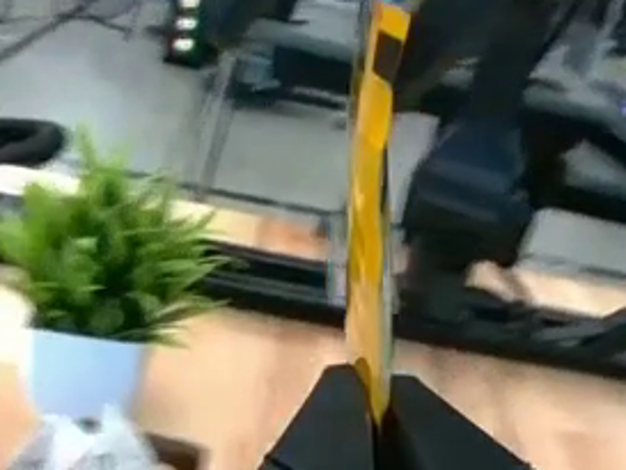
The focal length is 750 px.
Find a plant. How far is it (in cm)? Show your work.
Location: (113, 260)
Endpoints: (35, 185), (178, 324)
Span in pixels = sqrt((178 - 35)**2 + (324 - 185)**2) = 199 px
True span ~ 10.5 cm
Depth = focal length * true span / span in pixels = 750 * 10.5 / 199 = 39.6 cm
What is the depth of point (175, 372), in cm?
50.2
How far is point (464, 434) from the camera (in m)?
0.084
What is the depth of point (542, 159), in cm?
89.1
